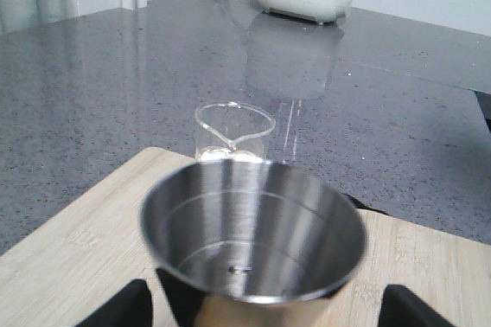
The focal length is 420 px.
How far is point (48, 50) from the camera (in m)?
0.534
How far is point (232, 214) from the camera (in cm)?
11.5
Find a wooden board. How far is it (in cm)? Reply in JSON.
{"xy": [70, 266], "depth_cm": 22.3}
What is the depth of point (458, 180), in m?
0.420
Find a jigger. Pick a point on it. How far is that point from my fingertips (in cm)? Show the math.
Where the fingertips would meet: at (267, 311), depth ≈ 11.6 cm
Jigger: at (254, 244), depth ≈ 11.9 cm
Ahead = object depth - fingertip depth = 11.9 - 11.6 = 0.3 cm
Right of the fingertips ≈ -0.4 cm
Down from the fingertips ≈ -1.8 cm
Distance = √(ahead² + right² + down²) = √(0.3² + (-0.4)² + (-1.8)²) = 1.9 cm
